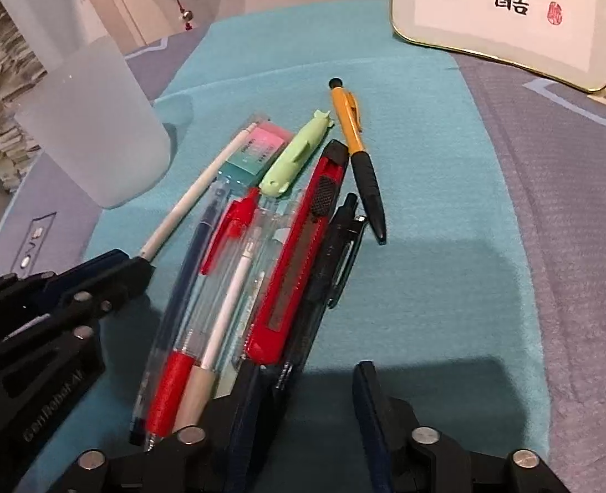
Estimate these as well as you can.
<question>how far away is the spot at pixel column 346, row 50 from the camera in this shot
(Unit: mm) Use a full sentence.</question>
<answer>The estimated depth of the spot at pixel column 346, row 50 from the camera is 251 millimeters.</answer>
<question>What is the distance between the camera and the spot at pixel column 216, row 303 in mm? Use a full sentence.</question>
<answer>The distance from the camera to the spot at pixel column 216, row 303 is 149 millimeters.</answer>
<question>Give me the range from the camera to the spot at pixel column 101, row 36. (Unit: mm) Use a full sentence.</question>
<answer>The camera sees the spot at pixel column 101, row 36 at a depth of 141 millimeters.</answer>
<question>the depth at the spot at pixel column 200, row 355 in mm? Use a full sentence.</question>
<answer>The depth of the spot at pixel column 200, row 355 is 134 millimeters.</answer>
